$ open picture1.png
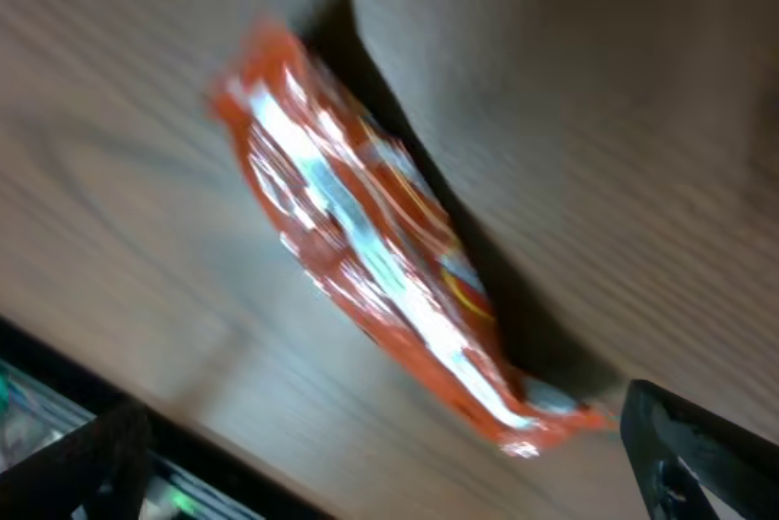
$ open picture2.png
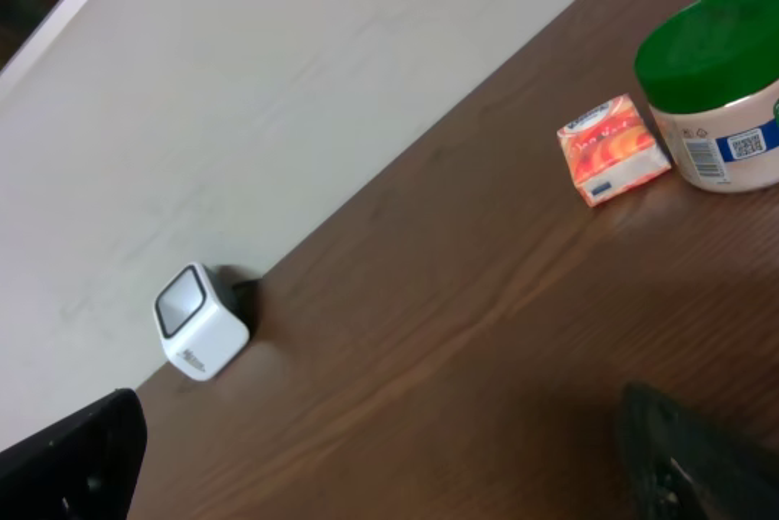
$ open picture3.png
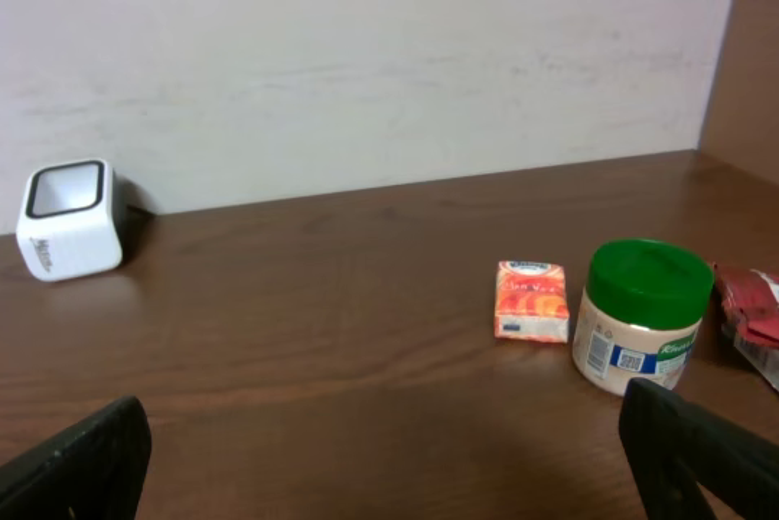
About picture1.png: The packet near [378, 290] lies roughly 5.9 cm from the fingertips.
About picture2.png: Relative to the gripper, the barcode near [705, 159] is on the right.
